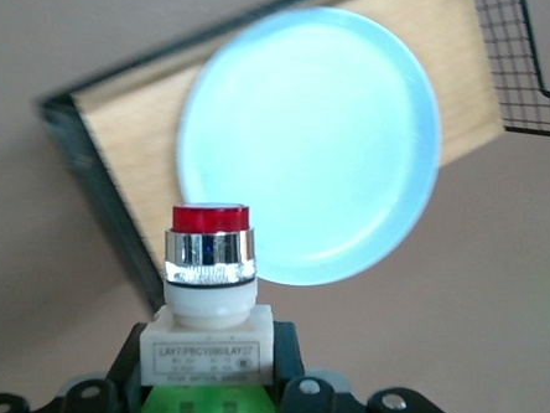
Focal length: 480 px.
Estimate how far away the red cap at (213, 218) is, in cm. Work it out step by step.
Physical size ~ 2.2 cm
Endpoints: (174, 218), (248, 218)
Size in pixels = 248 - 174 = 74 px
Distance = focal length * physical size / size in pixels = 480 * 2.2 / 74 = 14.3 cm
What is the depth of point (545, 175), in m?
0.610
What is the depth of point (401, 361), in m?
0.598
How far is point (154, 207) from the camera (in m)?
0.315
